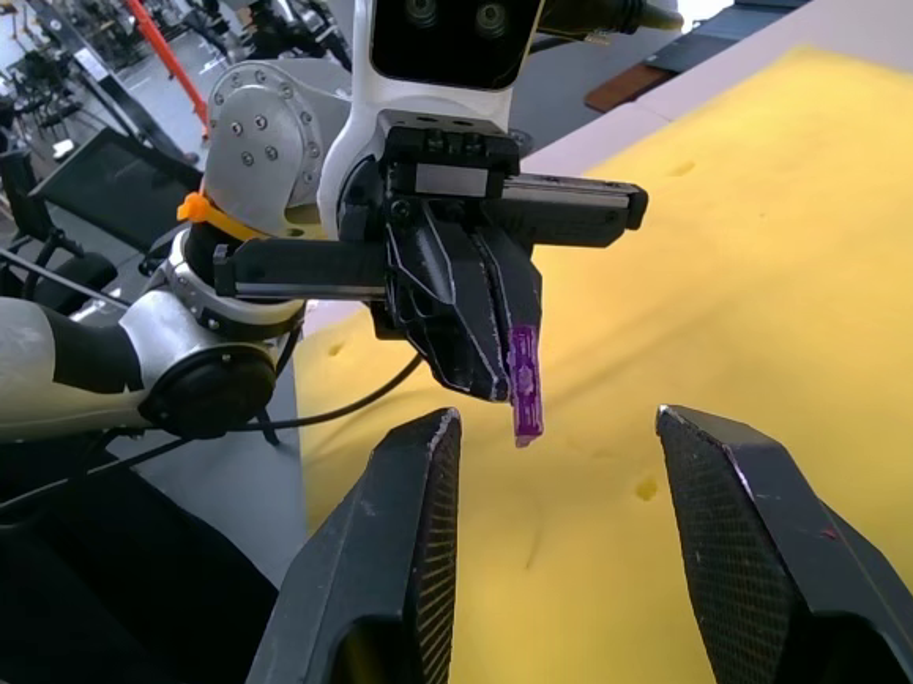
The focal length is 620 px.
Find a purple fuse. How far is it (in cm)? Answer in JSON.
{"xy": [524, 338], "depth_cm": 10.7}
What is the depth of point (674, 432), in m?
0.10
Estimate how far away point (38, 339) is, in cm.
27.0
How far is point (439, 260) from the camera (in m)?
0.13
